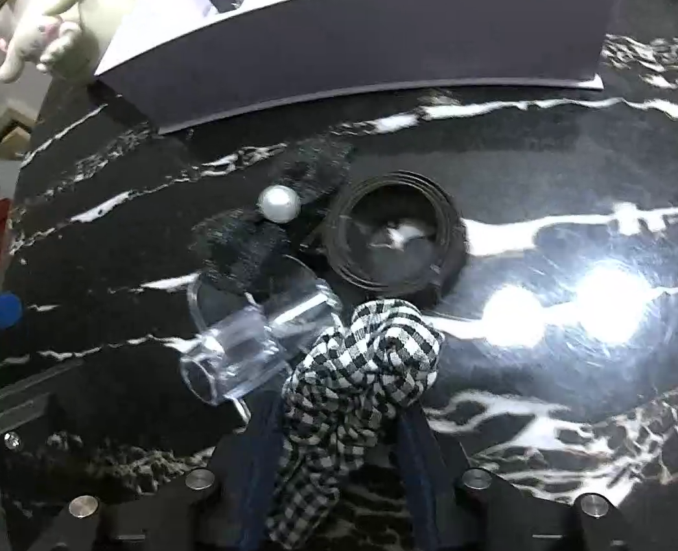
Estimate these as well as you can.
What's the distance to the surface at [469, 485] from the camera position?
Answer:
0.072 m
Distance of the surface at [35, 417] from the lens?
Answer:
0.079 m
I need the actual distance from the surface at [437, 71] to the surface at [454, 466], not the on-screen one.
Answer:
0.144 m
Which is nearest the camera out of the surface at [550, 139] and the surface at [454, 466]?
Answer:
the surface at [454, 466]
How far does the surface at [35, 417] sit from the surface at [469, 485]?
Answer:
0.109 m
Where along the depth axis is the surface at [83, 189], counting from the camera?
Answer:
0.222 m
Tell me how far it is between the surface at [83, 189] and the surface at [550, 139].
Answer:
0.265 m
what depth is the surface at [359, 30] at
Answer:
0.129 m
